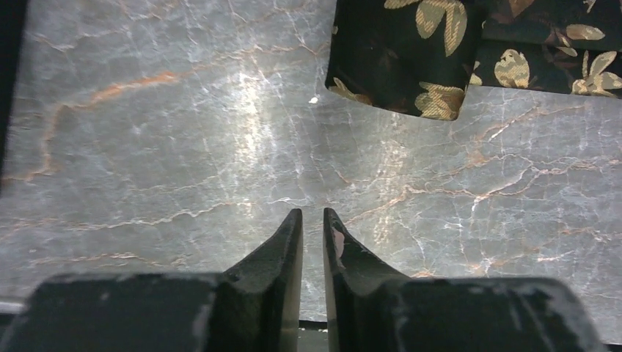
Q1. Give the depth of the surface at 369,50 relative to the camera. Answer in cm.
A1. Approx. 13.4cm

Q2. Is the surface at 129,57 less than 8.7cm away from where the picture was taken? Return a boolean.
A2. False

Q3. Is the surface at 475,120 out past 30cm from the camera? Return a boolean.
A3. False

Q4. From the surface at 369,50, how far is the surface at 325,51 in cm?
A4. Approx. 4.8cm

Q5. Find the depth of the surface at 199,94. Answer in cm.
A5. Approx. 18.3cm

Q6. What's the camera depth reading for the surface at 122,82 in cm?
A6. Approx. 18.1cm

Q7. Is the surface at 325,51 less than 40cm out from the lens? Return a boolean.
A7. True

